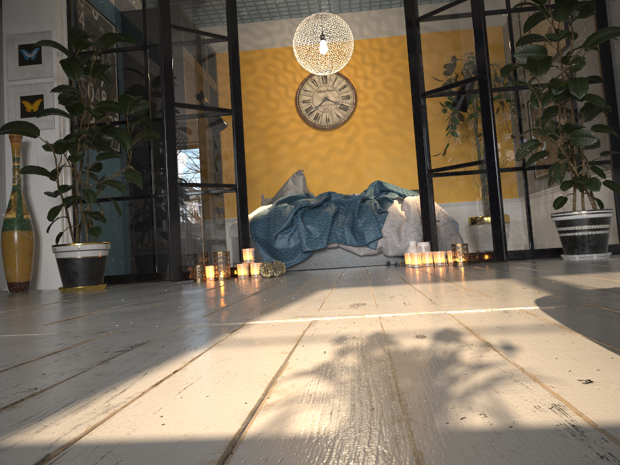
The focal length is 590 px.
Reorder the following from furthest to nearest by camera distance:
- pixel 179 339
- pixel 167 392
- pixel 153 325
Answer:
pixel 153 325, pixel 179 339, pixel 167 392

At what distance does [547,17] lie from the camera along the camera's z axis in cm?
388

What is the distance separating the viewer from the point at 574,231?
3626 millimetres

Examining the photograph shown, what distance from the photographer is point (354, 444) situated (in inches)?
20.1

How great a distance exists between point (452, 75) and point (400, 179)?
2927 mm

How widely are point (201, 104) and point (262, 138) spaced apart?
9.57ft

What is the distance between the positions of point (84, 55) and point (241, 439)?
4.00 meters

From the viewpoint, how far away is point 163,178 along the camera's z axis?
438 cm

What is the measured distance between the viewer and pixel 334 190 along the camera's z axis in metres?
6.93

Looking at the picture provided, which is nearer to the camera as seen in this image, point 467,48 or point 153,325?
point 153,325

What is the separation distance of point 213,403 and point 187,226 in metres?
3.40

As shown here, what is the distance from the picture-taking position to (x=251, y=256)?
3.92 m

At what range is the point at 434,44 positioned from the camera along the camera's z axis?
13.4 feet

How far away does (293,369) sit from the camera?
84 cm

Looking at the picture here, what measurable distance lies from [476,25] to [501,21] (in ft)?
1.69

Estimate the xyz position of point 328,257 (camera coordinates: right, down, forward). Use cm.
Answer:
(15, 20, 476)

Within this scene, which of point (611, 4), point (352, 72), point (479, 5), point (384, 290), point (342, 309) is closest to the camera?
point (342, 309)

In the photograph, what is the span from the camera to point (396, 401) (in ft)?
2.09

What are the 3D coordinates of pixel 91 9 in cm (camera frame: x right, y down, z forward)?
(-170, -173, 446)

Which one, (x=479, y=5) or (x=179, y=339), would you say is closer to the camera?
(x=179, y=339)

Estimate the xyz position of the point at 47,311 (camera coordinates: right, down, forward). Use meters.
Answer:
(-0.98, 0.29, 2.19)

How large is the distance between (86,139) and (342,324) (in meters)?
3.02

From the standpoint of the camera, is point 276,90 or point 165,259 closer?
point 165,259
